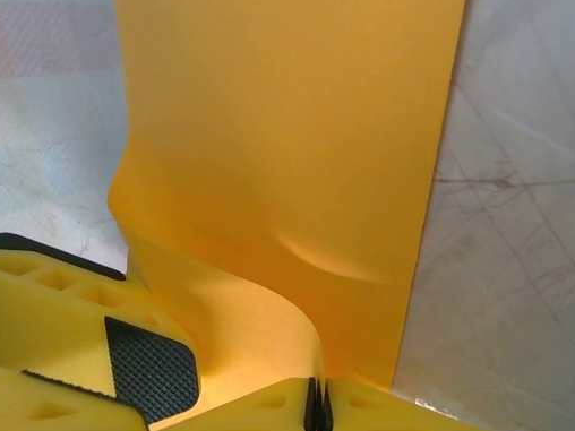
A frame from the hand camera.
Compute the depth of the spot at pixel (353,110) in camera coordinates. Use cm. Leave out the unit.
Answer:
8.0
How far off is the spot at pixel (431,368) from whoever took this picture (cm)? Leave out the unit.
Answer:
8.6
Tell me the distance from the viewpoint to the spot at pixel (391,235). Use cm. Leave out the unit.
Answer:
8.2
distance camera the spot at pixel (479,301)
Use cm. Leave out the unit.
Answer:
7.4
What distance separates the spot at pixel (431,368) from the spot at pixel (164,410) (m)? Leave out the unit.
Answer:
0.061
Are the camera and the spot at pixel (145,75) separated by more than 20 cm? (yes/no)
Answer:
no
